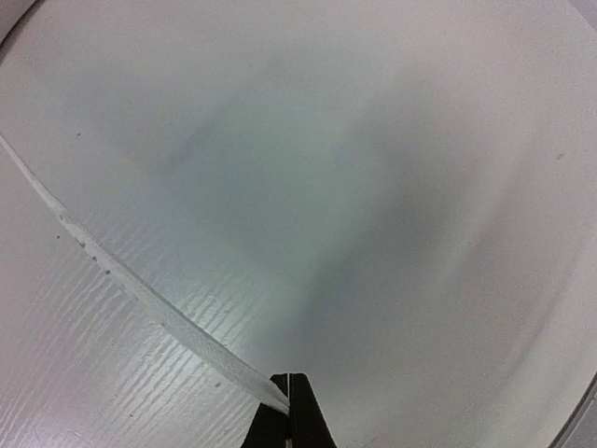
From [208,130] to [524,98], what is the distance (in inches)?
7.80

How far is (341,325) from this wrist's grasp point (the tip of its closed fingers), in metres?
0.056

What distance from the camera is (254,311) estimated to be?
14.3 centimetres

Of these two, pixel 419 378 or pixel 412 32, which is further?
pixel 412 32

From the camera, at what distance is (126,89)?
0.153 m

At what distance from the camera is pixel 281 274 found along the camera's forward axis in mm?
146

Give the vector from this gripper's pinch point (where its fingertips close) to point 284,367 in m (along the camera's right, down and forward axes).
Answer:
(-0.003, 0.015, 0.048)

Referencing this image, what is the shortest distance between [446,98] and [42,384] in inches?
11.38

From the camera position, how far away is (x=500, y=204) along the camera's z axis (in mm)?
153

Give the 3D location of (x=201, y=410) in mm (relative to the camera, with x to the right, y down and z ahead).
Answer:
(-45, 92, 137)

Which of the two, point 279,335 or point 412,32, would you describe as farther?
point 412,32

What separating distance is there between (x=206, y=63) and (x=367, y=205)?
0.375 ft

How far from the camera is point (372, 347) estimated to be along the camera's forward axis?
0.470 feet

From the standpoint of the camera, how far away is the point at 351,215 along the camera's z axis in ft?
0.490

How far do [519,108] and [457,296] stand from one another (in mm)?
127

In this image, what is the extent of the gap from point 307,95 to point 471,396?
0.186 m

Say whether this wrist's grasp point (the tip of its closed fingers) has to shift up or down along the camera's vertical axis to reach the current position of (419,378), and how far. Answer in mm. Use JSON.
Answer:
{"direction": "down", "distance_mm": 26}

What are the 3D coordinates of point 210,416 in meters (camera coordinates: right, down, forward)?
(-0.041, 0.096, 0.137)

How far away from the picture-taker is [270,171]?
150mm

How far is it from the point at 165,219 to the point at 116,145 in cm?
5.2

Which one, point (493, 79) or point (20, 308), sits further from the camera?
point (493, 79)

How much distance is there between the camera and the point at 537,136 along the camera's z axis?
15.9cm

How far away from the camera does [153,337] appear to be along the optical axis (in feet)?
0.460

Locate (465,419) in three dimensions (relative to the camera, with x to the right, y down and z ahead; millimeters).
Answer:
(97, 110, 139)

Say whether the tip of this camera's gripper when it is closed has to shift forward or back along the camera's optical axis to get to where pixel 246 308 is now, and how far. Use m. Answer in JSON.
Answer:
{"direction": "forward", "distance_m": 0.050}
